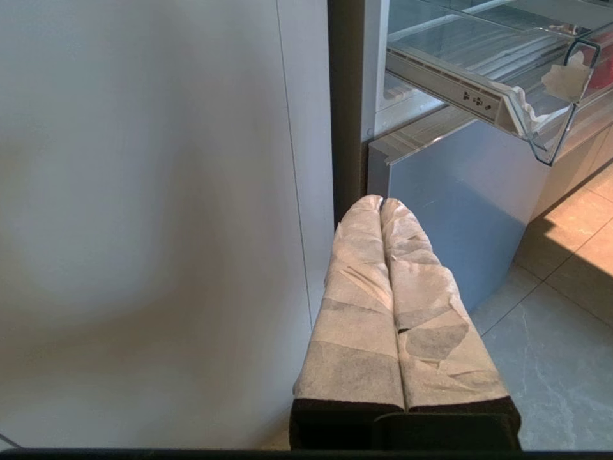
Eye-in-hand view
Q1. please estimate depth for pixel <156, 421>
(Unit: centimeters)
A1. Maybe 73.6 centimeters.

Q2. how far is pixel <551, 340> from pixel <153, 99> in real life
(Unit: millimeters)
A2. It's about 1285 millimeters.

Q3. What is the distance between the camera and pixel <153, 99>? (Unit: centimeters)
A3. The camera is 42.1 centimeters from pixel <153, 99>.

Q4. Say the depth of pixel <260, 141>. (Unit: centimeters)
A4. It's about 52.8 centimeters away.

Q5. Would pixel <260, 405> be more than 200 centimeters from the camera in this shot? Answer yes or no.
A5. no

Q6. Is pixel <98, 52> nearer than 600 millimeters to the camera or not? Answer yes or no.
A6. yes

